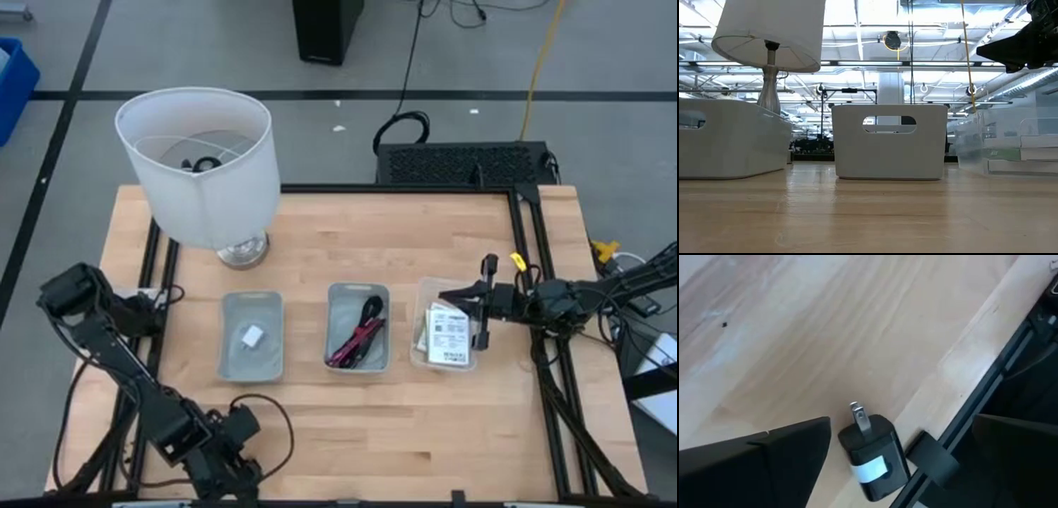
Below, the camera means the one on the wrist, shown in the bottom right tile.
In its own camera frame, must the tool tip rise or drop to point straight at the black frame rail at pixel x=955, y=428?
Down, in its own frame.
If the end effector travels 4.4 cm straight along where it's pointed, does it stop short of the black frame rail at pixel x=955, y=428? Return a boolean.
True
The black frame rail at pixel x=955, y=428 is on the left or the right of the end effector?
Right, as far as I can tell.
